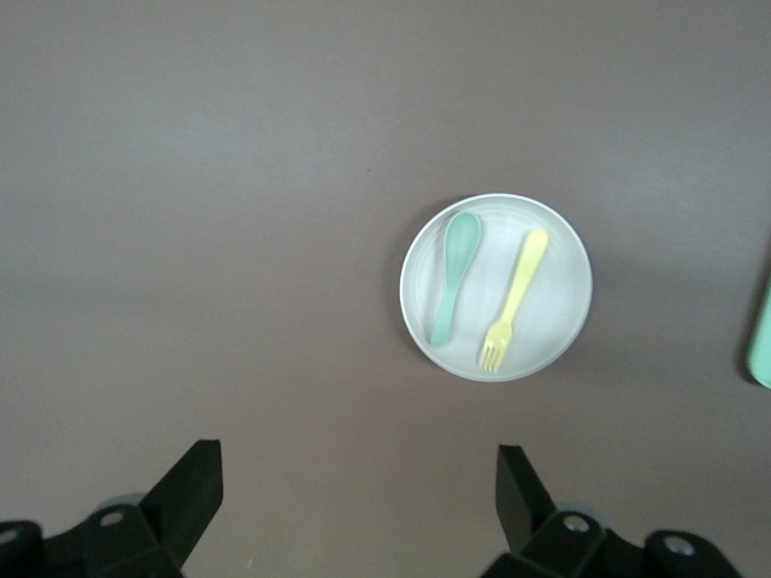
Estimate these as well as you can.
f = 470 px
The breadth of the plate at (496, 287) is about 0.207m.
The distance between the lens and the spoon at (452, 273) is 0.497m.
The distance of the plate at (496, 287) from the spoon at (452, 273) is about 0.053m.
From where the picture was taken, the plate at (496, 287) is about 0.508m away.
